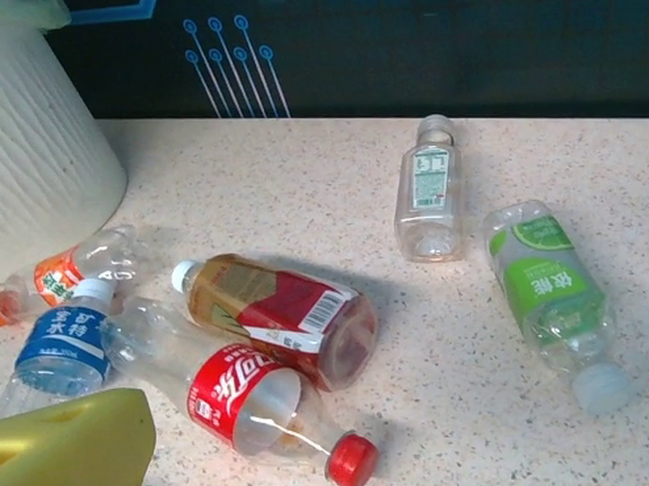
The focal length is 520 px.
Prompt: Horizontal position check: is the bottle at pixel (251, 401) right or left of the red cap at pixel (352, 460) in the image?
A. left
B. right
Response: A

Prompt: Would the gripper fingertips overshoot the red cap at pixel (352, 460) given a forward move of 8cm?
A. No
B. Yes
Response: A

